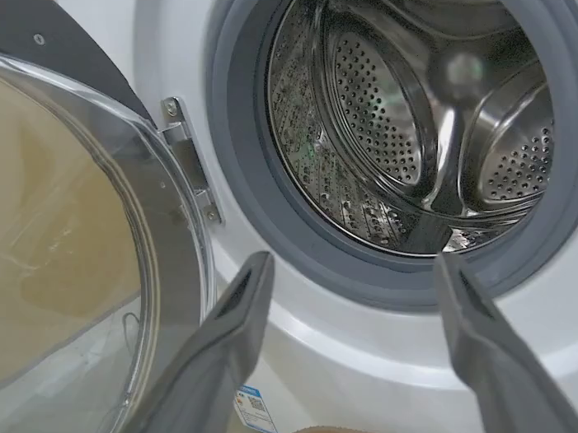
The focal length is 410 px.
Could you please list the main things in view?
Washing machine, its open door, gripper fingers
Report the depth value at the perforated steel drum seen at (x=415, y=114). (Unit: millimeters) No need to be exact.
669
From the camera, how far is the spot at (x=204, y=37), in millimeters? No need to be exact.
377
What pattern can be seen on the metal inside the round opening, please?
Many small round holes
Quick one: how much further out is the spot at (x=398, y=195) than the spot at (x=489, y=254), in millimeters? No need to be exact.
401
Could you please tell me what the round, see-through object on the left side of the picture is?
The washing machine's open door
